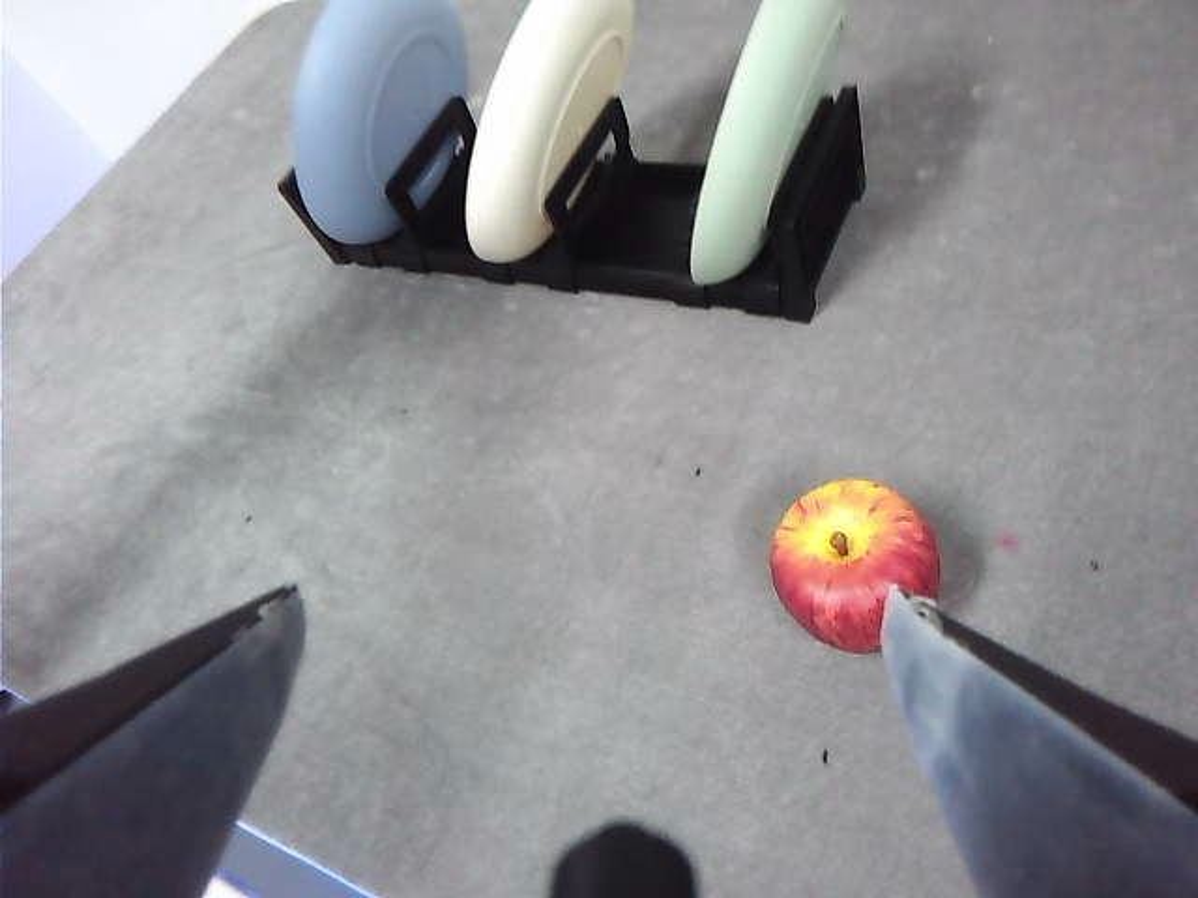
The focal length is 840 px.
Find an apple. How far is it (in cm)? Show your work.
Position in the image: (850, 541)
Endpoints: (792, 615), (912, 507)
Apparent span = √((912 - 792)² + (615 - 507)²) = 161 px
Real span ≈ 6.8 cm
Distance = focal length × real span / apparent span = 840 × 6.8 / 161 = 35.5 cm
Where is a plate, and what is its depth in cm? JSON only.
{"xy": [384, 64], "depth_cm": 53.0}
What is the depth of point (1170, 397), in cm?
41.3
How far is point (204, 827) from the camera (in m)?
0.098
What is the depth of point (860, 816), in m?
0.355
